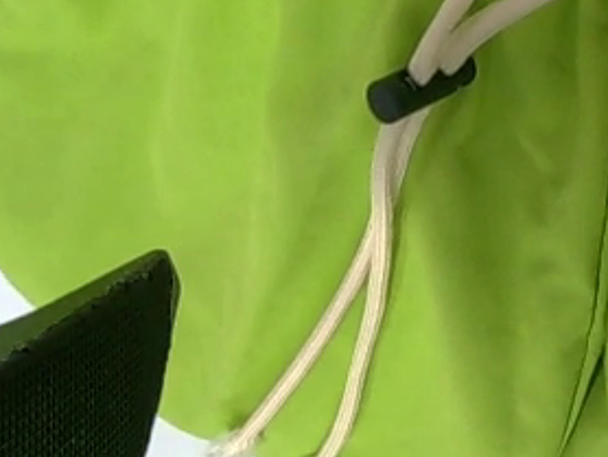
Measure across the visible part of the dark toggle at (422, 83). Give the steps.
Physical size: about 2.4 cm
Endpoints: (369, 110), (473, 58)
Size in the image = sqrt((473 - 369)^2 + (110 - 58)^2) = 116 px
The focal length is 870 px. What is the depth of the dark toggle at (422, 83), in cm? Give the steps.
Depth = focal length * physical size / size in the image = 870 * 2.4 / 116 = 18.0 cm
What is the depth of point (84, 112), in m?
0.297
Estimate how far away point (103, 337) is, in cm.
10.8
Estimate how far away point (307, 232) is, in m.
0.229
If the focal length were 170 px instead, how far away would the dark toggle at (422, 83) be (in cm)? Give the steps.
Depth = focal length * physical size / size in the image = 170 * 2.4 / 116 = 3.5 cm
